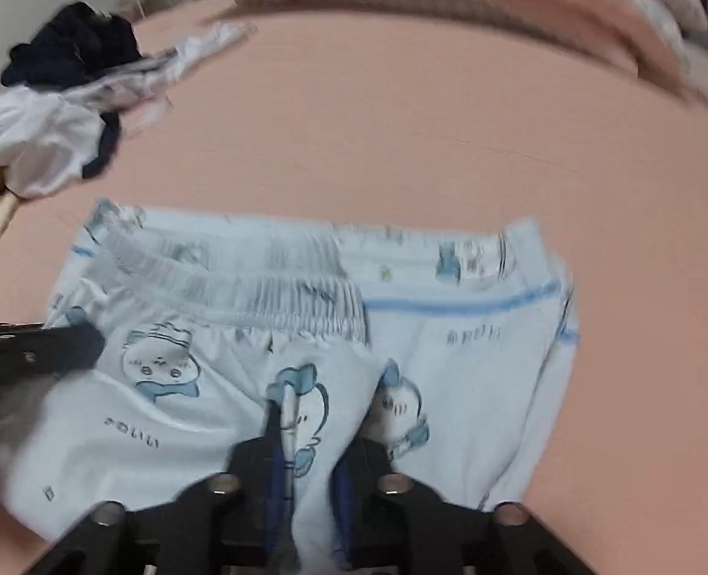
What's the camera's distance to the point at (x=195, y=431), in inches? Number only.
4.8
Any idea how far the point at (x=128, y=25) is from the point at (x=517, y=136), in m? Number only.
0.477
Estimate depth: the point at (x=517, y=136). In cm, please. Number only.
28.4
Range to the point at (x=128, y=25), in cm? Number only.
34.3
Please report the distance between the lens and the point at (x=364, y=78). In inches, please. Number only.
14.1
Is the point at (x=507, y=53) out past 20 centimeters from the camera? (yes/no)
Yes.
